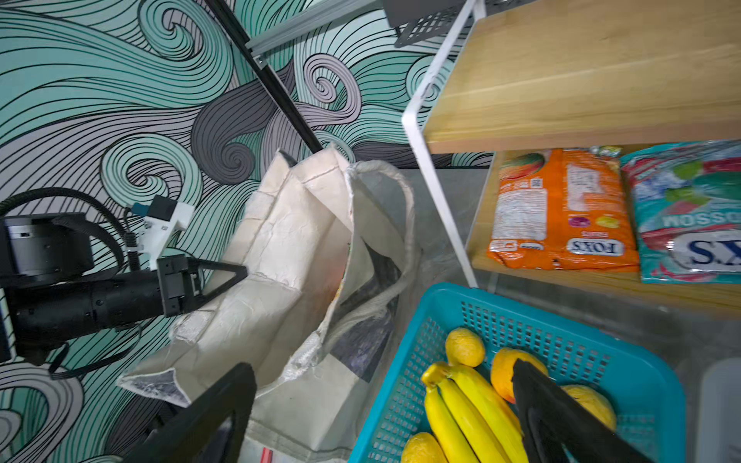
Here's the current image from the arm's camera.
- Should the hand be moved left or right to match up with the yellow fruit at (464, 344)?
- right
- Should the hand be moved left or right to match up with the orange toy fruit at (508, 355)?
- right
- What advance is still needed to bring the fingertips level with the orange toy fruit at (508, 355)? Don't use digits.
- seventeen centimetres
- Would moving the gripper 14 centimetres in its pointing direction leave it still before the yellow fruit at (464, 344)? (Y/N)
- Y
